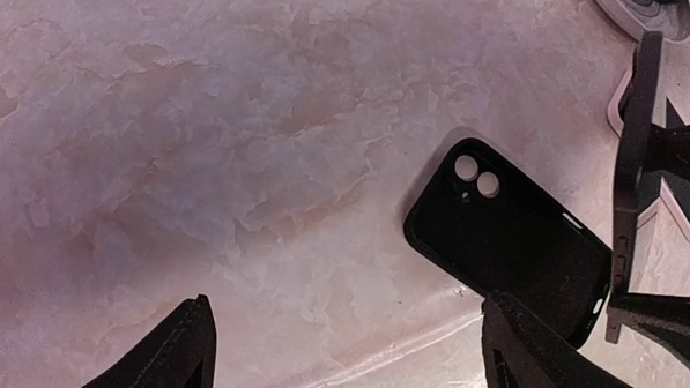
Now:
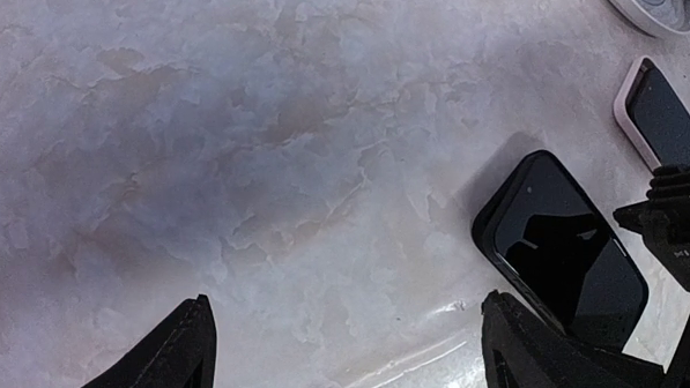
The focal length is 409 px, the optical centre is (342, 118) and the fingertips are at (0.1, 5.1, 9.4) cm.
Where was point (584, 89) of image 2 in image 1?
[579, 94]
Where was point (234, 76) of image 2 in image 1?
[251, 72]
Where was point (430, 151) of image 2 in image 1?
[431, 146]
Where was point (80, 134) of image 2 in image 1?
[104, 121]
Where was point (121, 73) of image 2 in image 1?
[146, 66]
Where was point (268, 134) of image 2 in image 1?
[282, 126]
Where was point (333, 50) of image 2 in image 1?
[343, 51]
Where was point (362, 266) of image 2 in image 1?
[367, 250]
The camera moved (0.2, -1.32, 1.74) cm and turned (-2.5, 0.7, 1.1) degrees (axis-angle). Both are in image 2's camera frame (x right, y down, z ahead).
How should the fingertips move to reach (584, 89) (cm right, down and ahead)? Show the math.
Same point in image 1: (579, 94)
Lens distortion: large, but it mostly cancels out here
Corrected for the turn = (579, 94) rotated by (2.5, -0.7, -1.1) degrees = (573, 72)
Parallax in y = 72 − 89 = -17 px
Pixels from centre = 72 − 118 = -46 px
Depth = (focal length × move down − pixels from centre × move ahead) / parallax = (409 × (-1.32) − (-46) × 1.74) / (-17) = (-539.88 − (-80.04)) / (-17) = -459.84 / (-17) = 27.0 cm
Right of the camera ≈ 18.2 cm
Down from the camera ≈ -2.2 cm
Offset = (right, down, depth) − fingertips = (18.2, -2.2, 27.0) − (0.1, 5.1, 9.4) = (18.1, -7.3, 17.6) cm
Between the fingers? no
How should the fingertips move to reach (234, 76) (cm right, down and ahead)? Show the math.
Same point in image 1: (251, 72)
Lens distortion: small
Corrected for the turn = (251, 72) rotated by (2.5, -0.7, -1.1) degrees = (244, 55)
Parallax in y = 55 − 76 = -21 px
Pixels from centre = 55 − 118 = -63 px
Depth = (focal length × move down − pixels from centre × move ahead) / parallax = (409 × (-1.32) − (-63) × 1.74) / (-21) = (-539.88 − (-109.62)) / (-21) = -430.26 / (-21) = 20.5 cm
Right of the camera ≈ -5.6 cm
Down from the camera ≈ -2.2 cm
Offset = (right, down, depth) − fingertips = (-5.6, -2.2, 20.5) − (0.1, 5.1, 9.4) = (-5.7, -7.3, 11.1) cm
Between the fingers? no
